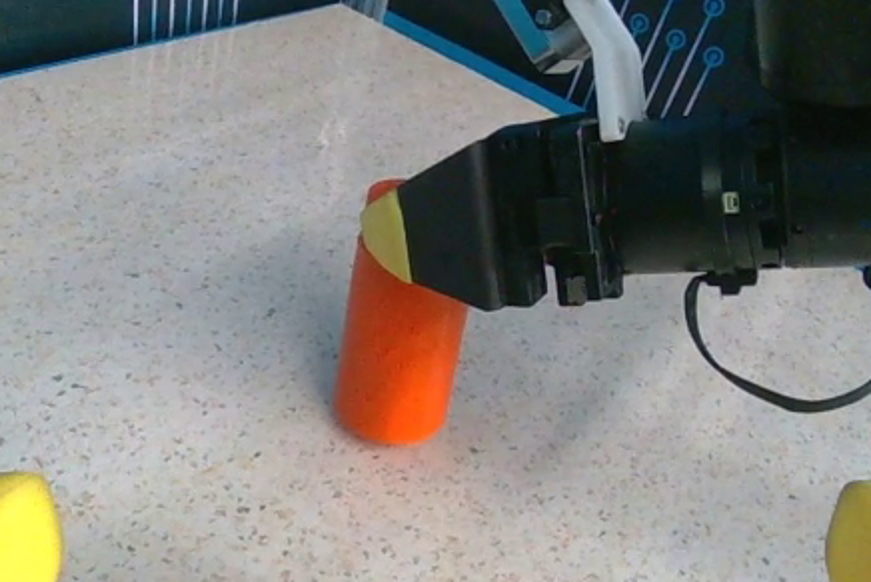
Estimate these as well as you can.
> The orange bottle sits on which side of the fingers, left or right?
A) left
B) right
A
> Tell me the distance between the camera and the orange bottle.
A) 60.0 centimetres
B) 31.8 centimetres
B
